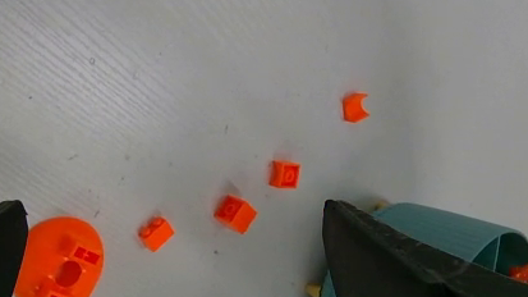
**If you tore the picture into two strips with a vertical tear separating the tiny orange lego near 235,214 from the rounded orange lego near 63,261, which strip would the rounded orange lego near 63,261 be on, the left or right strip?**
left

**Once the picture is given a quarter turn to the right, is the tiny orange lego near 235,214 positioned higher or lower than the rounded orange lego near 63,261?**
lower

